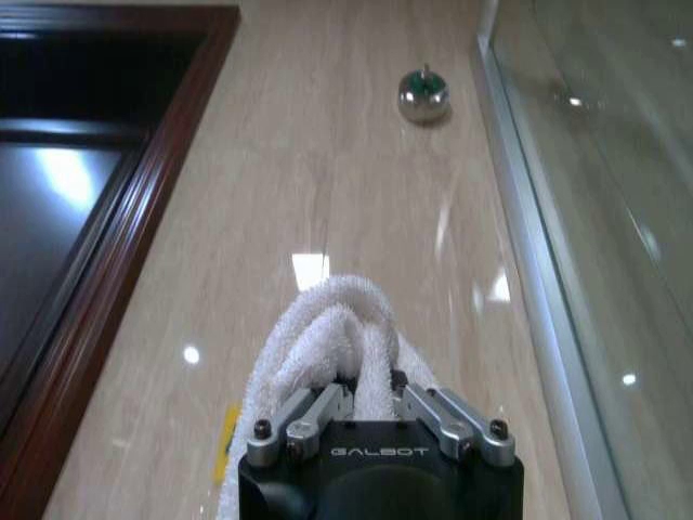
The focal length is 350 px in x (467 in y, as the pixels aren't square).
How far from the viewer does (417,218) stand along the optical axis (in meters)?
0.523

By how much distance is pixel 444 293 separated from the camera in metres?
0.458

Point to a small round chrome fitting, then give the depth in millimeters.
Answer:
[425, 96], 634 millimeters

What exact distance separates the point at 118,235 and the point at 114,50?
0.530 meters

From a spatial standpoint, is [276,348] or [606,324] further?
[606,324]

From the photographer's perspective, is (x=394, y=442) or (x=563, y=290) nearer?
(x=394, y=442)

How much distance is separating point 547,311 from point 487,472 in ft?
1.132

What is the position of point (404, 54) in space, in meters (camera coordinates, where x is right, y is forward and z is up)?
(0.118, 0.742, 0.336)

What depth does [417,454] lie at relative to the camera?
0.124 metres

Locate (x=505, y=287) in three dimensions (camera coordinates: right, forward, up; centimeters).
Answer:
(20.5, 45.9, -2.1)

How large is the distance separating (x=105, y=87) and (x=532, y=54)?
0.955 m

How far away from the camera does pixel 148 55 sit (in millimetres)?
828

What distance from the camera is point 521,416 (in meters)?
0.375

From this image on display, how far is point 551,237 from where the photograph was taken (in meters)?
0.446

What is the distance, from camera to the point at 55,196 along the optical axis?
71.1 cm

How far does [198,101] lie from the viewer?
2.184 ft

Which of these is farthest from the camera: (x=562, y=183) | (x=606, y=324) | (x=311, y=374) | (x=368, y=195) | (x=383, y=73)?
(x=383, y=73)

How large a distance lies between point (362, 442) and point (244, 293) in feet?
1.206
